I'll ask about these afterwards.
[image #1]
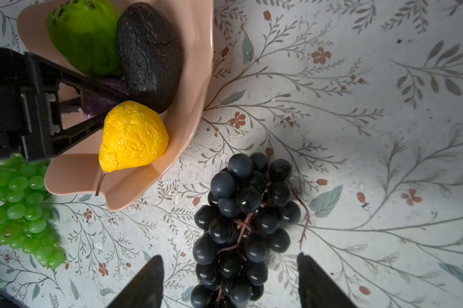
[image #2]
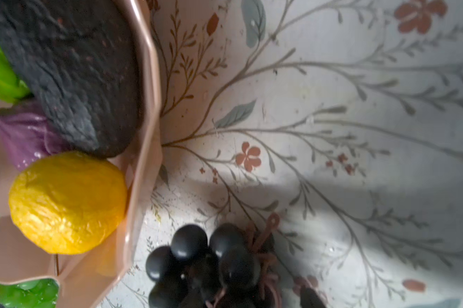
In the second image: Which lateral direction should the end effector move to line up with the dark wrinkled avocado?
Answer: left
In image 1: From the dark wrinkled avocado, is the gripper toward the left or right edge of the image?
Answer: right
